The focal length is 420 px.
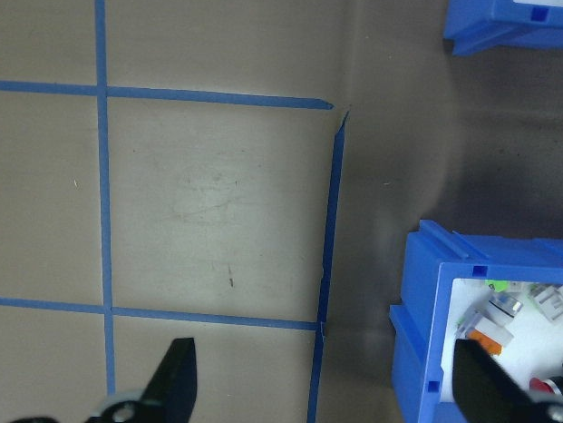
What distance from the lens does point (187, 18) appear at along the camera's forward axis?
1.332 ft

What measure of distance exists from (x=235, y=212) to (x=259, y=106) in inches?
4.42

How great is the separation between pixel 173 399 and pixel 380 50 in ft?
1.230

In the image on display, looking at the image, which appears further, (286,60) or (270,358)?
(270,358)

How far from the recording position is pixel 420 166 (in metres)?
0.424

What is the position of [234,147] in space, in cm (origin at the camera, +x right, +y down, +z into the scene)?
(-4.8, -6.5, 42.9)

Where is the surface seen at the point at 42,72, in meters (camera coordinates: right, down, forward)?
(-0.242, -0.141, 0.423)

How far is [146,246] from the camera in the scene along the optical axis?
45.7 cm

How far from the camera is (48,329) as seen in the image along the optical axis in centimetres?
48.5

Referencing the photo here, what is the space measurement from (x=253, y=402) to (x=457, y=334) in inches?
9.58

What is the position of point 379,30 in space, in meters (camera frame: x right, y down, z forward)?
(0.093, -0.172, 0.399)

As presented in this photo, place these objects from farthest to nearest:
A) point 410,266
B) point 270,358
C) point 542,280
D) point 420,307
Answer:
point 270,358 → point 410,266 → point 420,307 → point 542,280

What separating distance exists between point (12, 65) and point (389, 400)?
54.2cm

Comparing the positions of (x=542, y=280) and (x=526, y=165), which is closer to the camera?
(x=542, y=280)

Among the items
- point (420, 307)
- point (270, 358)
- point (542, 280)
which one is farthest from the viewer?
point (270, 358)

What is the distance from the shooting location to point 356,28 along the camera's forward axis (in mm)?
400

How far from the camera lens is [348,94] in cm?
41.3

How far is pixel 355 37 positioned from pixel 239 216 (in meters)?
0.211

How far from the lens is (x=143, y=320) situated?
18.76 inches

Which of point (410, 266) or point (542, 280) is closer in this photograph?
point (542, 280)

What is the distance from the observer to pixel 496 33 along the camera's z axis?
12.99 inches

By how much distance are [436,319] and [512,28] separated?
22.8 cm

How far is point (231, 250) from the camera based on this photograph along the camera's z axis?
1.487 feet
